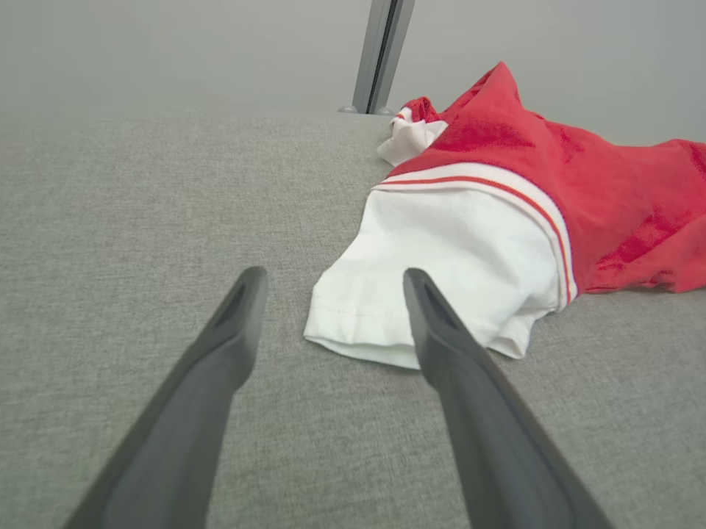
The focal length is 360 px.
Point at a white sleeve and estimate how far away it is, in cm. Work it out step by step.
Location: (454, 232)
Edges: (320, 278), (557, 278)
Apparent span = 557 − 320 = 237 px
True span ≈ 10.9 cm
Depth = focal length × true span ÷ apparent span = 360 × 10.9 ÷ 237 = 16.6 cm
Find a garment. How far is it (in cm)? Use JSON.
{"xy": [601, 200], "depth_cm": 19.4}
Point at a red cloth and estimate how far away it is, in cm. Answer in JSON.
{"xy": [669, 206], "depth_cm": 25.2}
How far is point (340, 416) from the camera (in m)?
0.14
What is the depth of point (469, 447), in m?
0.06
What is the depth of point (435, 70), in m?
0.61
